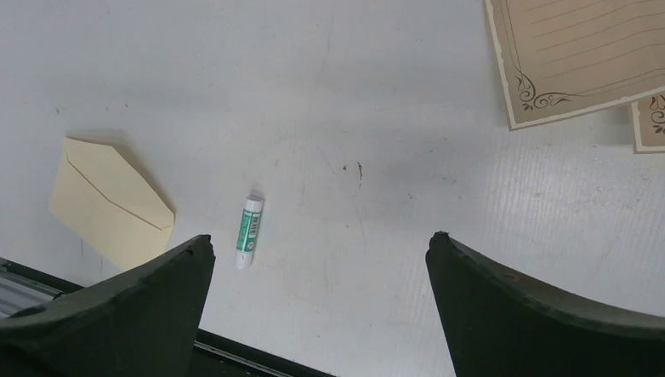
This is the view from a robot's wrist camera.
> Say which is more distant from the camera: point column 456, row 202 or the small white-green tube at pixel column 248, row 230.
The small white-green tube at pixel column 248, row 230, I'd say.
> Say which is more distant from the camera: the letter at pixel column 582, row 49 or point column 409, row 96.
Point column 409, row 96, I'd say.
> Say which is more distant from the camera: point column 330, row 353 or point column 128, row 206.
Point column 128, row 206, I'd say.
